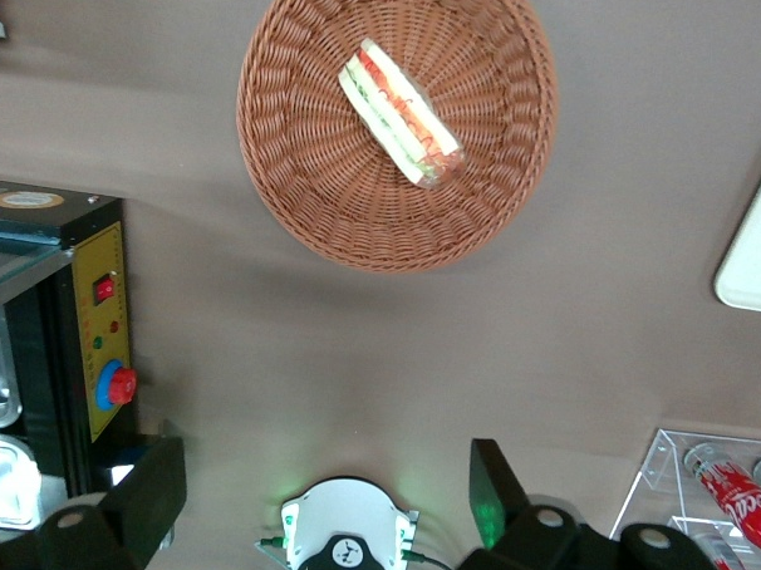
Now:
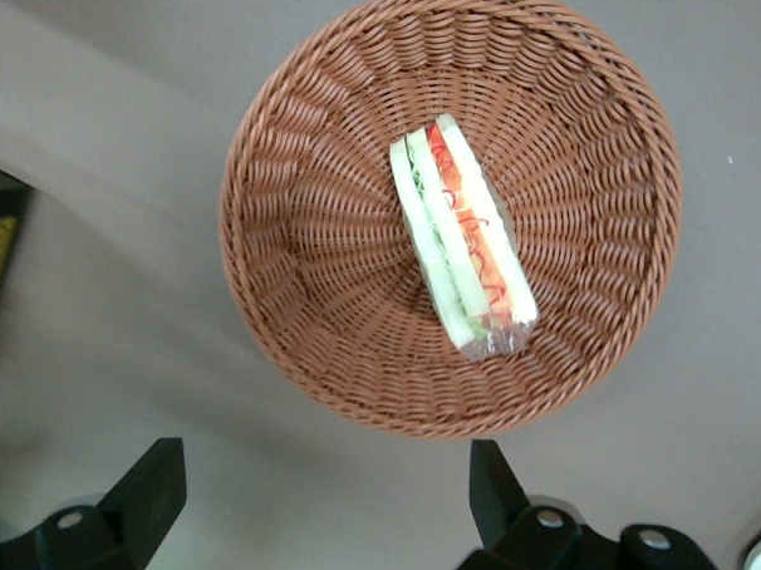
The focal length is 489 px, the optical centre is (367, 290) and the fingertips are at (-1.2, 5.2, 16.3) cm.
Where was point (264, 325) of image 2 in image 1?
[301, 228]
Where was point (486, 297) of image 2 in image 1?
[423, 147]
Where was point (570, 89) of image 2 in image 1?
out of view
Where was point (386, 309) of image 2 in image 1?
[379, 191]
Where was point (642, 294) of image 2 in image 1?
[543, 111]
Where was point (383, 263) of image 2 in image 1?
[365, 159]
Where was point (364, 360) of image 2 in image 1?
[379, 232]
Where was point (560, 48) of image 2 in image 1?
out of view
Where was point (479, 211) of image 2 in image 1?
[404, 95]
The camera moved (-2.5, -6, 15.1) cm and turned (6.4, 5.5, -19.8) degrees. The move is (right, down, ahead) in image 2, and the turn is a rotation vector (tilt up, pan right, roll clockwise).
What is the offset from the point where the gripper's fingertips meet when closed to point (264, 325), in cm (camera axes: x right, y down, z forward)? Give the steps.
Same point in image 1: (301, 228)
Lens distortion: small
Corrected for the turn = (301, 228) rotated by (-6.4, -5.5, 19.8) degrees = (270, 255)
Parallax in y = 255 - 325 = -70 px
Pixels from centre = 255 - 290 = -35 px
Depth = (focal length · move down - pixels from centre · move ahead) / parallax = (489 · (-6) - (-35) · 15.1) / (-70) = (-2934 - (-528.5)) / (-70) = -2405.5 / (-70) = 34.4 cm
Right of the camera = (x - centre x) · depth / focal length = (264 - 367) · 34.4 / 489 = -7.2 cm
Down from the camera = (y - centre y) · depth / focal length = (325 - 290) · 34.4 / 489 = 2.5 cm
Offset = (right, down, depth) - fingertips = (-7.2, 2.5, 34.4) - (-1.2, 5.2, 16.3) = (-6.0, -2.7, 18.1) cm
Would closing now pinch that exact spot? no
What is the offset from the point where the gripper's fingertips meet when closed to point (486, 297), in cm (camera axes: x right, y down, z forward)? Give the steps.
Same point in image 1: (423, 147)
Lens distortion: small
Corrected for the turn = (423, 147) rotated by (-6.4, -5.5, 19.8) degrees = (410, 223)
Parallax in x = 410 - 486 = -76 px
Pixels from centre = 410 - 367 = 43 px
Depth = (focal length · move right - pixels from centre · move ahead) / parallax = (489 · (-2.5) - 43 · 15.1) / (-76) = (-1222.5 - 649.3) / (-76) = -1871.8 / (-76) = 24.6 cm
Right of the camera = (x - centre x) · depth / focal length = (486 - 367) · 24.6 / 489 = 6.0 cm
Down from the camera = (y - centre y) · depth / focal length = (297 - 290) · 24.6 / 489 = 0.4 cm
Offset = (right, down, depth) - fingertips = (6.0, 0.4, 24.6) - (-1.2, 5.2, 16.3) = (7.2, -4.8, 8.3) cm
Would closing now pinch that exact spot? no
